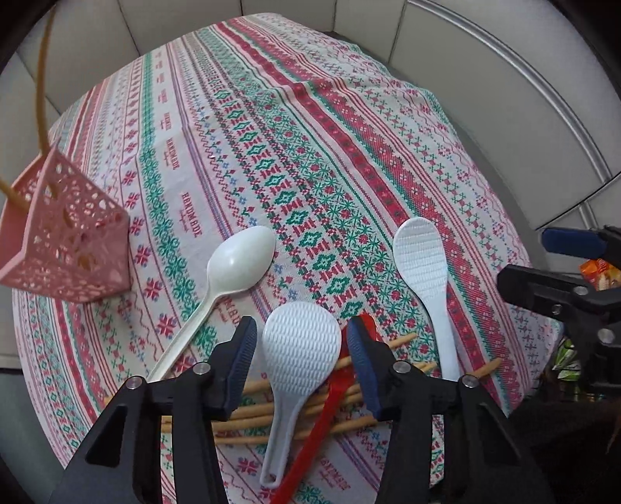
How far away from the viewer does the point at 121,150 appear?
7.39 inches

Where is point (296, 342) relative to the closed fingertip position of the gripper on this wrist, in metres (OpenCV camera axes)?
(-0.004, 0.011, 0.000)

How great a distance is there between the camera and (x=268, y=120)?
18.6 centimetres

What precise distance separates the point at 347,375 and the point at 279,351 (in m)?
0.04

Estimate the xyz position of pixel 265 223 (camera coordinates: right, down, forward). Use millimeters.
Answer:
(-26, -26, 162)

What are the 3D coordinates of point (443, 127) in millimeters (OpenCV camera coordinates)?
(151, -145, 195)

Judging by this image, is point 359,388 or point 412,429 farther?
point 359,388

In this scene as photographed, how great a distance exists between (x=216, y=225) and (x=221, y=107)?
0.13 meters

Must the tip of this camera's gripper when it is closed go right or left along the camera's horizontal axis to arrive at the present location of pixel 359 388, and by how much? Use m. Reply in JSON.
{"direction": "right", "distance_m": 0.035}

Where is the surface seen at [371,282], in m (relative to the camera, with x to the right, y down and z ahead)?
(0.045, 0.014, 0.153)

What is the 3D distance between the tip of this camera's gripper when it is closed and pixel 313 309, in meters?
0.01

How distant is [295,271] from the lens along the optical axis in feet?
0.50

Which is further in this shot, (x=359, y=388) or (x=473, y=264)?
(x=473, y=264)

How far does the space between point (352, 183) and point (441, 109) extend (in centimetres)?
18.3

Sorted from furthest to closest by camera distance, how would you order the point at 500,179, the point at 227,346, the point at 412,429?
the point at 500,179
the point at 227,346
the point at 412,429

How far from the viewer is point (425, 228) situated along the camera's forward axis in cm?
15.7

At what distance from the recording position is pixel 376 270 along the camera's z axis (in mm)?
155

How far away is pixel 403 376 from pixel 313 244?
0.344 feet

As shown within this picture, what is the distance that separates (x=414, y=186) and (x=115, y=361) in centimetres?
27.7

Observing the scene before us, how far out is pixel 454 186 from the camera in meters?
0.18

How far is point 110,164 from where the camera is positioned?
18.2cm

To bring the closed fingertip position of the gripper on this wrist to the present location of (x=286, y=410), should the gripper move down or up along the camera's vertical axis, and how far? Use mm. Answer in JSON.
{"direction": "down", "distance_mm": 53}

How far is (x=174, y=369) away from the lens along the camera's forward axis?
13.3cm

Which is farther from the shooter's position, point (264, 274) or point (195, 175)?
point (195, 175)

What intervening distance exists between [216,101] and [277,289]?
21.1cm

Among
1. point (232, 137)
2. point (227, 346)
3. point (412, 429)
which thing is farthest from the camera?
point (232, 137)

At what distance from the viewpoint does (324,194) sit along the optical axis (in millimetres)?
169
